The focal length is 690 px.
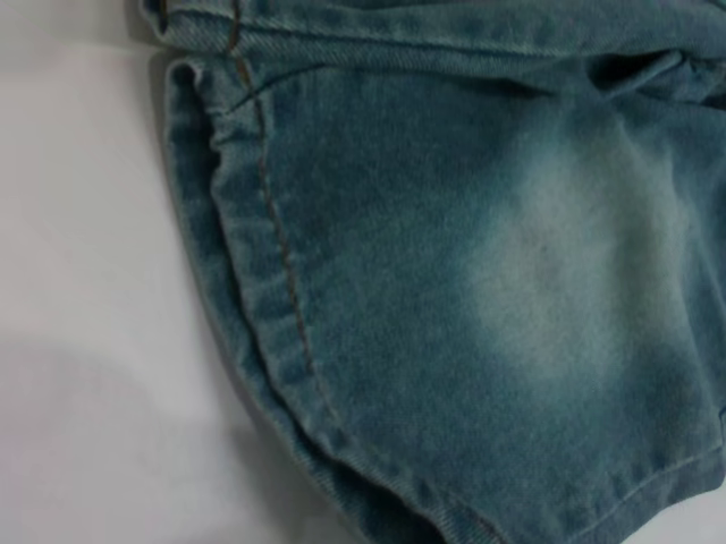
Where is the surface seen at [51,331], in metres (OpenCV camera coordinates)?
(-0.065, 0.012, 0.149)

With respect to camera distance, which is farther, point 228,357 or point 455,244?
point 455,244

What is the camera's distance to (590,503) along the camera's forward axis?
26.5 cm

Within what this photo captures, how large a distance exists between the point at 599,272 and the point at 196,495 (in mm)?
190

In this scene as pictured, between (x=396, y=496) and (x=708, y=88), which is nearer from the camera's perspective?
(x=396, y=496)

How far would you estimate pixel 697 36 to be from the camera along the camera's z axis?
0.926 feet

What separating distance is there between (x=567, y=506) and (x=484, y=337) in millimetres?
75

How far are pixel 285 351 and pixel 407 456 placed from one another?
0.055 m

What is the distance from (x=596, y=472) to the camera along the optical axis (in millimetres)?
270

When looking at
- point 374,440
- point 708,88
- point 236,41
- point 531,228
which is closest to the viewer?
point 236,41

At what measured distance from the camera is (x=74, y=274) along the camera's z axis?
15.3 cm

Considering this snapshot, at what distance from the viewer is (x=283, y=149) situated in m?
0.187

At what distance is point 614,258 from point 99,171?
8.43 inches

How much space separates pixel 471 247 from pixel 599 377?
0.090 m

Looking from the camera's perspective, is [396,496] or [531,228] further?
[531,228]

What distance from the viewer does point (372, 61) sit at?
18.4 cm

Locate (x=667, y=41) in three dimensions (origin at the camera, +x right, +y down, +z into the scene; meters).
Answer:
(0.120, -0.090, 0.270)

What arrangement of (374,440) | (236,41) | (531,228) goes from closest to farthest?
(236,41)
(374,440)
(531,228)

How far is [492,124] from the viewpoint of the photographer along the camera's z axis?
0.810ft

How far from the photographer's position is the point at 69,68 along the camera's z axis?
0.511 feet

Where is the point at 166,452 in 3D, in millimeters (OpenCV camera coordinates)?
(-44, 42, 162)

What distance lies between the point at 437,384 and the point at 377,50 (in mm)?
103

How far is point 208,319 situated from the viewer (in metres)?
0.173
